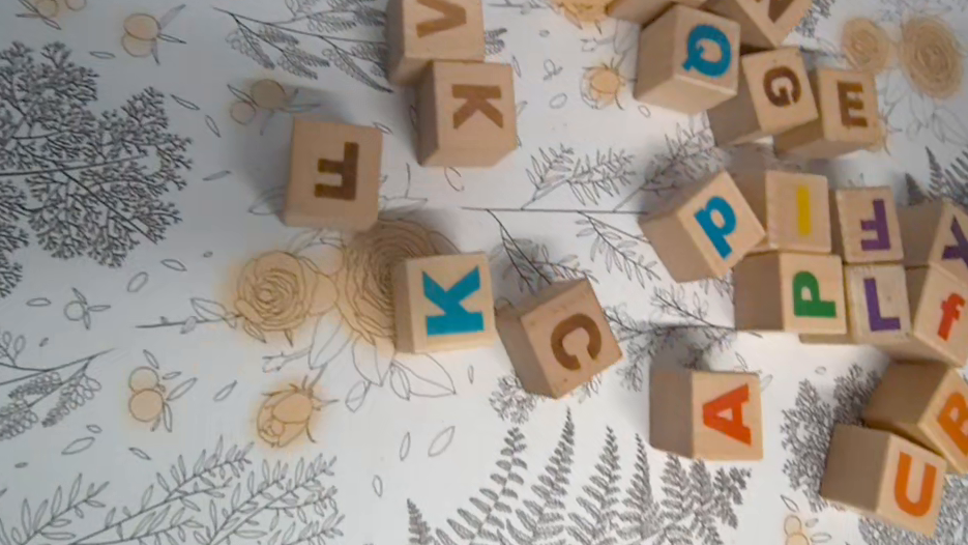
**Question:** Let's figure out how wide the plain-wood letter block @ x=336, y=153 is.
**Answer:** 2.9 centimeters.

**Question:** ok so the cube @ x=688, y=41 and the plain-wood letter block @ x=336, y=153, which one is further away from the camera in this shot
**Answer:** The cube.

